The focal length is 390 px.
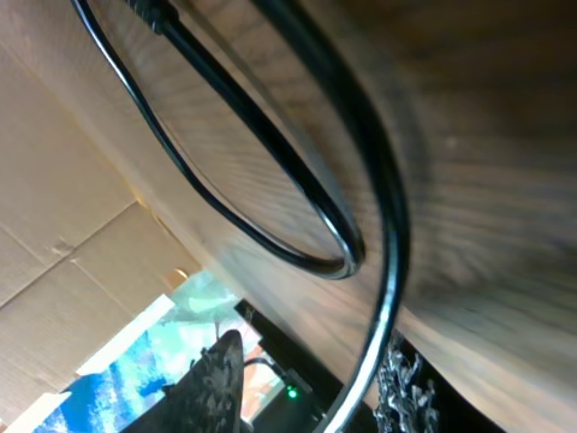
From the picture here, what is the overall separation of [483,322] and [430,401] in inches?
0.92

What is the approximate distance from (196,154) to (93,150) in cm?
71.4

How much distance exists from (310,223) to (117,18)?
0.08m

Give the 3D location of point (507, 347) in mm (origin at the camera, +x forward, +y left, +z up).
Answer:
(75, -44, -26)

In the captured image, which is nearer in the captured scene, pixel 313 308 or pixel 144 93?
pixel 144 93

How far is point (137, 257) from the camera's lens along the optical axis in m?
0.87

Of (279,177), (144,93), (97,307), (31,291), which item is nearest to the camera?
(279,177)

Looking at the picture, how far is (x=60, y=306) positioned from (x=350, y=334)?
2.592 ft

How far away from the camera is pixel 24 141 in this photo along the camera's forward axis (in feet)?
2.37

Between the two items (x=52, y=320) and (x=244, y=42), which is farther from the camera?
(x=52, y=320)

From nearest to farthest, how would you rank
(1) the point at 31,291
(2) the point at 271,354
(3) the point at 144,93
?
(3) the point at 144,93, (2) the point at 271,354, (1) the point at 31,291

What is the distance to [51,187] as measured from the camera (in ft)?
2.48

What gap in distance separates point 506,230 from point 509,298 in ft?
0.06

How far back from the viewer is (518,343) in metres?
0.07

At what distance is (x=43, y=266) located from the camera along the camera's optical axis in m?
0.77

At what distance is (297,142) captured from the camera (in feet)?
0.27

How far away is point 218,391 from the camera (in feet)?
0.23

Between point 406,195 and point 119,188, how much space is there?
84.1cm

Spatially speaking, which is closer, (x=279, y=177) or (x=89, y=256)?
(x=279, y=177)

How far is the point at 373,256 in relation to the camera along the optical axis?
0.09 m

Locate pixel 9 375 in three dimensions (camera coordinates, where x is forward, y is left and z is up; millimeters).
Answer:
(773, 543, -310)

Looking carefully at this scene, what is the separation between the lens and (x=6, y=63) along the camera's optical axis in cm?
69.0

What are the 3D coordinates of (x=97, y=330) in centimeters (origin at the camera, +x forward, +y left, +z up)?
(84.9, 40.8, -24.4)
